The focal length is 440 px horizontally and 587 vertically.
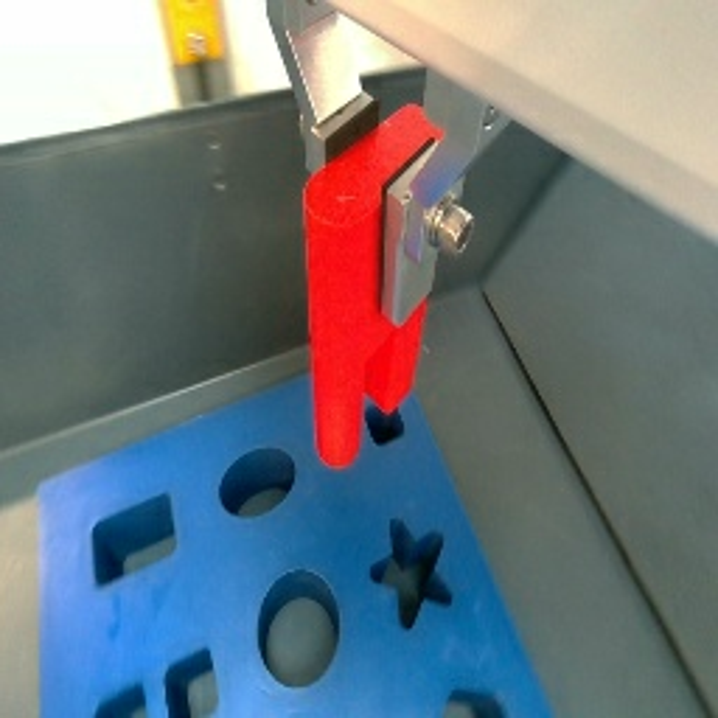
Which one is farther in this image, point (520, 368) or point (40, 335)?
point (520, 368)

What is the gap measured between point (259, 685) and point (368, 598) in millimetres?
63

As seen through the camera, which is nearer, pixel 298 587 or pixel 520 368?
pixel 298 587

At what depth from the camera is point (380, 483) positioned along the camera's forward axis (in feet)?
0.865

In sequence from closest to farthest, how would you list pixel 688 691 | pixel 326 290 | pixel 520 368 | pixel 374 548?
1. pixel 326 290
2. pixel 374 548
3. pixel 688 691
4. pixel 520 368

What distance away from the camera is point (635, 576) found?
0.298 meters

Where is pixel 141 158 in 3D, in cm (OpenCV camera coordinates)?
(-12.3, -8.8, 25.5)

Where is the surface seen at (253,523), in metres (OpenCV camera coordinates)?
(-0.055, 0.070, 0.248)

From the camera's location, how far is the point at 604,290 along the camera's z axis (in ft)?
1.081

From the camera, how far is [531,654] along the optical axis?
27.4 cm

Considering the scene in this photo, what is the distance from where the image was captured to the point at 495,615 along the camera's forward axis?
0.235m

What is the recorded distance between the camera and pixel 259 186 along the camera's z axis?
29.1 centimetres

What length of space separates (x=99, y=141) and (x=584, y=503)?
366mm

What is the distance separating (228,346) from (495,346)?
22.5cm

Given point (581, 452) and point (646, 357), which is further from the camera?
point (581, 452)

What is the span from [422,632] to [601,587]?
150 mm

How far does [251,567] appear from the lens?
9.32 inches

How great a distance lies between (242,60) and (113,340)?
174 millimetres

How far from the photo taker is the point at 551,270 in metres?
0.359

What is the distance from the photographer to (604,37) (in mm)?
59

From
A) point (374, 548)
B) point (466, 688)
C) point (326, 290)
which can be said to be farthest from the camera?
point (374, 548)

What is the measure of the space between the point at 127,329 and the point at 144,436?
0.202 feet

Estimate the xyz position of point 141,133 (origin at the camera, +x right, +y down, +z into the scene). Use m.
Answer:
(-0.120, -0.097, 0.249)
